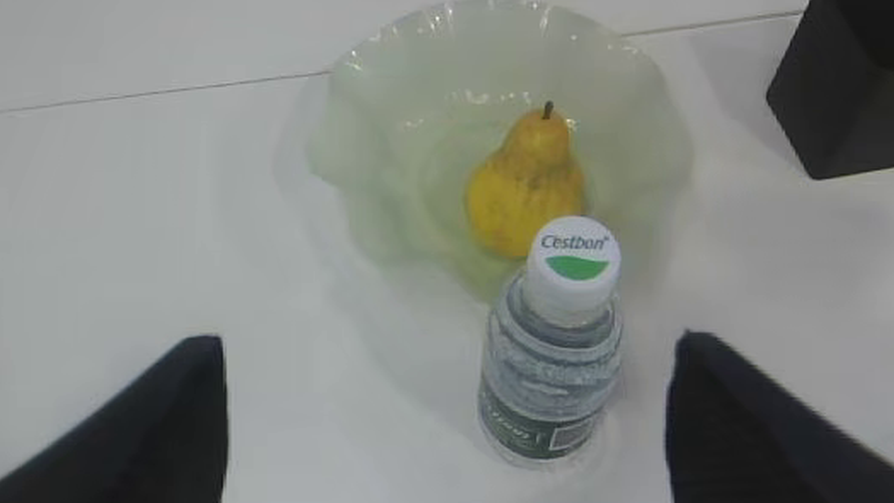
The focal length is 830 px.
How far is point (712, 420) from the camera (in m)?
0.103
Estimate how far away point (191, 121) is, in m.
0.560
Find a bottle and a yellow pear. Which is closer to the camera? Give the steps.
Bottle: at (550, 372), depth ≈ 32.8 cm
Yellow pear: at (527, 185), depth ≈ 44.6 cm
Depths: 32.8 < 44.6
Closer to the camera: bottle
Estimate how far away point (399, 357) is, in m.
0.460
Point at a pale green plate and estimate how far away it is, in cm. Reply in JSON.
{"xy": [433, 91], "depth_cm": 54.9}
